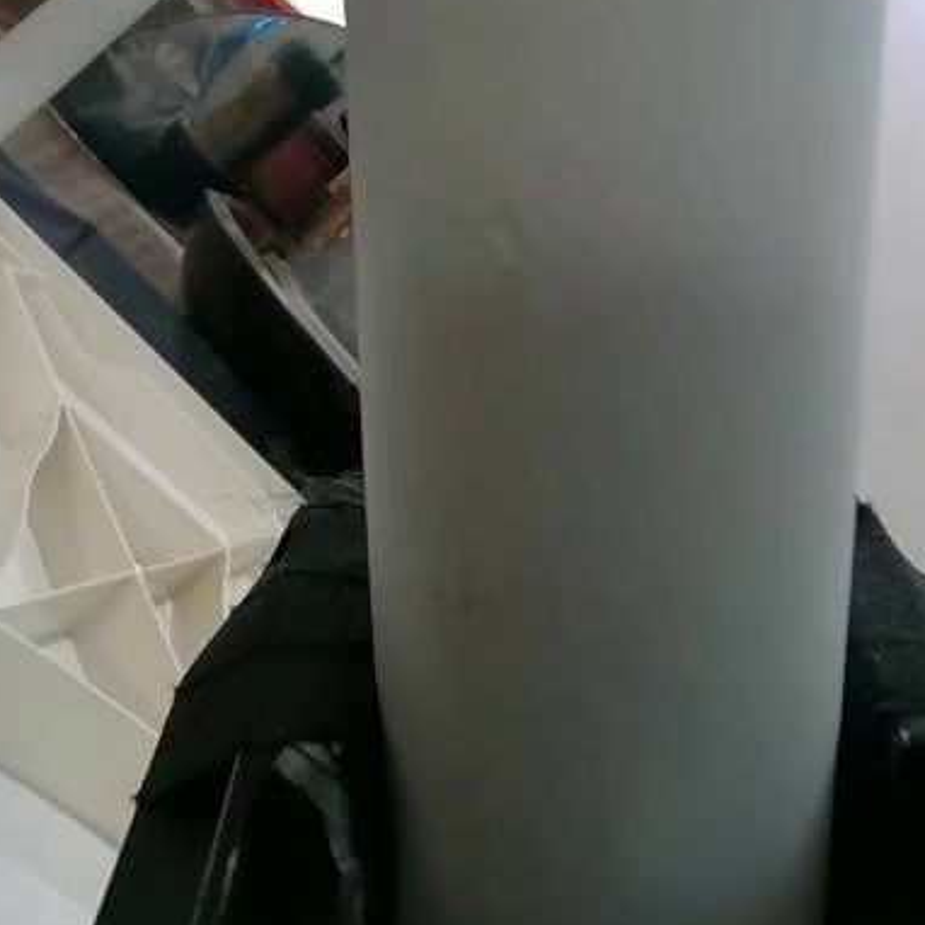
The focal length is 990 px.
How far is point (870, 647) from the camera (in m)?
0.065
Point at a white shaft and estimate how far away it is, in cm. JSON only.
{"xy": [616, 10], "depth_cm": 5.2}
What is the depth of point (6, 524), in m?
0.346
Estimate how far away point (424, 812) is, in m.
0.060
